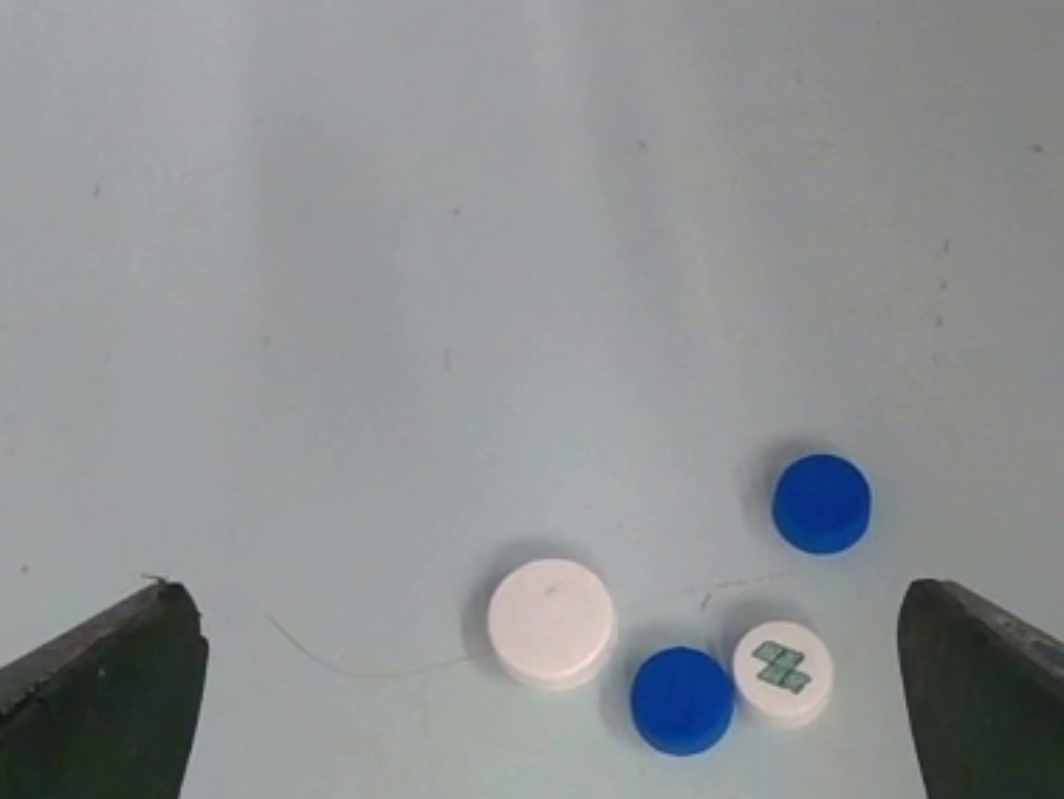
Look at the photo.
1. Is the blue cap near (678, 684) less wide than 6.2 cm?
Yes
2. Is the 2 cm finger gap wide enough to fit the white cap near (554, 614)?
No
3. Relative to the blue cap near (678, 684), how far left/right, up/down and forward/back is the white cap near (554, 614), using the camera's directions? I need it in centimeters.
3.7 to the left / 1.9 up / 1.5 forward
